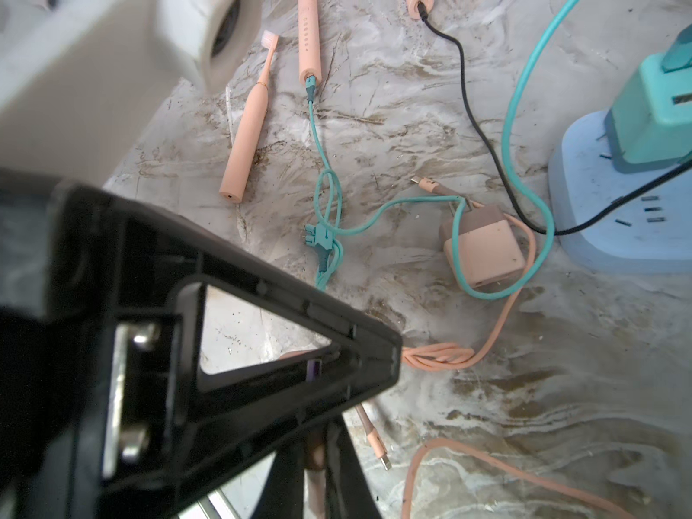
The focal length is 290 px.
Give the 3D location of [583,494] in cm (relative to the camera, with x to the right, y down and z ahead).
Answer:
(13.2, 12.3, 18.0)

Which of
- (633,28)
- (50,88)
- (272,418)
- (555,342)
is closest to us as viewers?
(50,88)

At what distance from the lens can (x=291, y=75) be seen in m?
0.340

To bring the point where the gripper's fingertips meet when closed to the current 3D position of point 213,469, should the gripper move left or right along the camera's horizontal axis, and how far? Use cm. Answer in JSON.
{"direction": "left", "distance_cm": 2.0}

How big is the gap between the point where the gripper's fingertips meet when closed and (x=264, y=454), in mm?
28

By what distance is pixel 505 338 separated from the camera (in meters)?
0.211

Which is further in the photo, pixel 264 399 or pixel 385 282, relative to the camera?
pixel 385 282

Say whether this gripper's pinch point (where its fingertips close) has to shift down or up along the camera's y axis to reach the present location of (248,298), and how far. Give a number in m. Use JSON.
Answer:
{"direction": "up", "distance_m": 0.042}

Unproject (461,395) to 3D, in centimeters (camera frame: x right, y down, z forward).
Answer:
(7.7, 8.6, 20.8)

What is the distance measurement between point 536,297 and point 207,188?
329mm

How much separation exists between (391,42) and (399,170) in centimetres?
14.7

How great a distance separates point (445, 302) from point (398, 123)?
163mm

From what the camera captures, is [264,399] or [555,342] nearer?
[264,399]

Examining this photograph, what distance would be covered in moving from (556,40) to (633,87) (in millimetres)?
132

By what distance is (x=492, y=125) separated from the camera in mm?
258

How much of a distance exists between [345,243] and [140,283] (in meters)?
0.216

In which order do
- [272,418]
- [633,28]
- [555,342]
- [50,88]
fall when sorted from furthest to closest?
1. [633,28]
2. [555,342]
3. [272,418]
4. [50,88]

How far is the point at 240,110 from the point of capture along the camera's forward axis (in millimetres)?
348

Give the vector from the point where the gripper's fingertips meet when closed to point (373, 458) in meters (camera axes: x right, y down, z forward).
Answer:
(0.028, 0.080, 0.114)

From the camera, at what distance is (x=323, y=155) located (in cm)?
29.2

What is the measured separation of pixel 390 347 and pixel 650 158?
0.625ft

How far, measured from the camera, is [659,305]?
19.8 centimetres

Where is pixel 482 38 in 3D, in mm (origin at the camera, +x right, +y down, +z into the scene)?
(125, -192, 285)

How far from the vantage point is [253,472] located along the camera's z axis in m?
0.225

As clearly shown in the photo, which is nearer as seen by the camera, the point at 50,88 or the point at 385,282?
the point at 50,88

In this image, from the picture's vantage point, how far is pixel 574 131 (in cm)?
21.1

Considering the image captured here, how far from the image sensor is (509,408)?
0.200m
